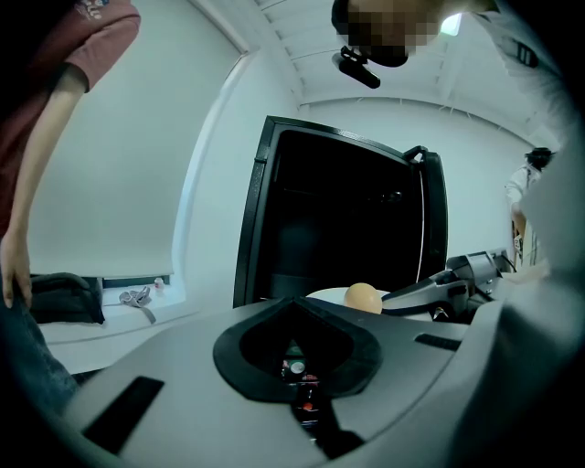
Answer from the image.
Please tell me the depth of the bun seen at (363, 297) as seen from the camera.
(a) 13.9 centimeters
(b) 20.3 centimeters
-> a
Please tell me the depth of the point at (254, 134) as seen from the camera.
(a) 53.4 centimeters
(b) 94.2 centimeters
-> b
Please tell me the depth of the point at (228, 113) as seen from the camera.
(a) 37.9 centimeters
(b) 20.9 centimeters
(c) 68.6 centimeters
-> c
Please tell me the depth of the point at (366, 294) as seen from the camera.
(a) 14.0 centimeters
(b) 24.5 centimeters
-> a
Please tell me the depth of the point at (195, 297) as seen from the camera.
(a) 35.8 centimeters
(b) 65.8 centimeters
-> b
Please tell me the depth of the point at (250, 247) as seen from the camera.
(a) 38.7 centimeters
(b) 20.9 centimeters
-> b
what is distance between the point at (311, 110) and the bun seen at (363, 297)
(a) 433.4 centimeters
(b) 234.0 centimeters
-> b
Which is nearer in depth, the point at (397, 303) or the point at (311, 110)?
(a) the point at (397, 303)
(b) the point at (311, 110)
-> a
